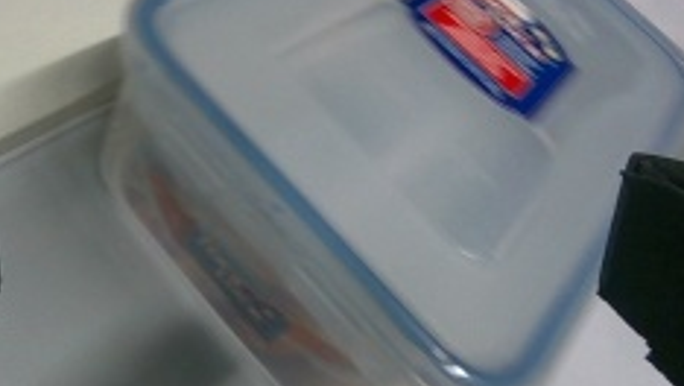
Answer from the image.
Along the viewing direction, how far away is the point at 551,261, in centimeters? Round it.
16 cm

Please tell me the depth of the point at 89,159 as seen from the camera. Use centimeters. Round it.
19 cm

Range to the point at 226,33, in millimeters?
145 mm

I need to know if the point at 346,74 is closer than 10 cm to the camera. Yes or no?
no

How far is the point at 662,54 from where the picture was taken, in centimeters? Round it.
23 cm

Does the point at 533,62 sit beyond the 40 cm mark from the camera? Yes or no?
no

